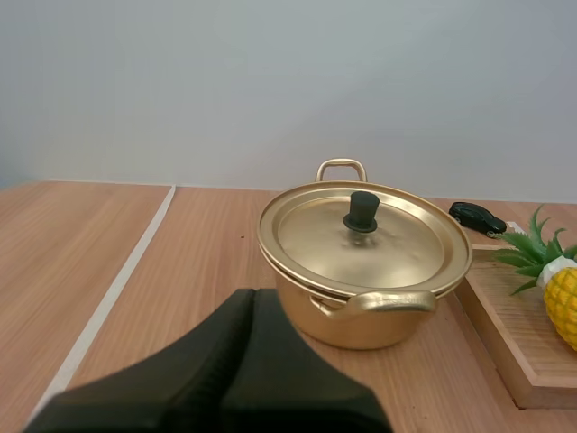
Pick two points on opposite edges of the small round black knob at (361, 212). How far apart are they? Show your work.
Real span ≈ 3.2 cm
Edge pixels: (359, 231), (364, 191)
Span in the image = √((364 − 359)² + (231 − 191)²) = 40 px
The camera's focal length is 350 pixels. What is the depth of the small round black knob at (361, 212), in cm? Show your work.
Distance = focal length × real span / span in the image = 350 × 3.2 / 40 = 28.0 cm
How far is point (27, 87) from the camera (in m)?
0.42
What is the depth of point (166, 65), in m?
0.41
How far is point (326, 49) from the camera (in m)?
0.40
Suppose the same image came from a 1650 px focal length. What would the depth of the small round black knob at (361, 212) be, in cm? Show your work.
Distance = focal length × real span / span in the image = 1650 × 3.2 / 40 = 132.0 cm
